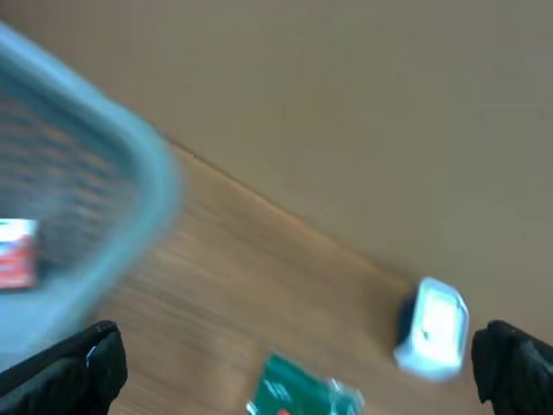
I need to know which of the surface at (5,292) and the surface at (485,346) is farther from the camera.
surface at (5,292)
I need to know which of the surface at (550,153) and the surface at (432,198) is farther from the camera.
surface at (432,198)
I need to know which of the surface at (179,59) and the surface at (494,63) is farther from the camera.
surface at (179,59)
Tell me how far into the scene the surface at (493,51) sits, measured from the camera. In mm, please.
378
